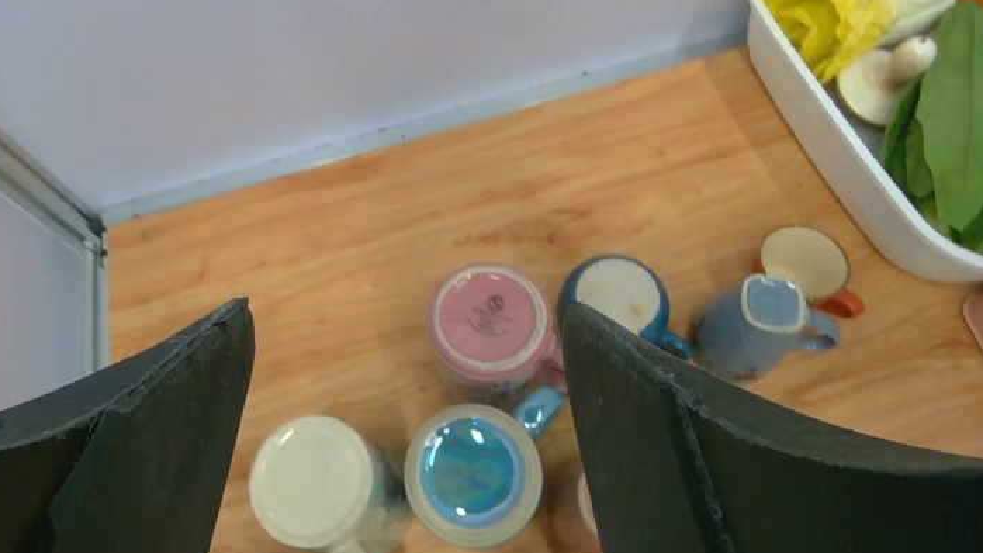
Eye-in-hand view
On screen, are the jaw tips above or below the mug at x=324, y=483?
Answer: above
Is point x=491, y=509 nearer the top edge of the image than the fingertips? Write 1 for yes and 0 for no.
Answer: 0
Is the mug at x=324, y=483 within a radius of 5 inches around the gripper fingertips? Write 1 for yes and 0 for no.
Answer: 0
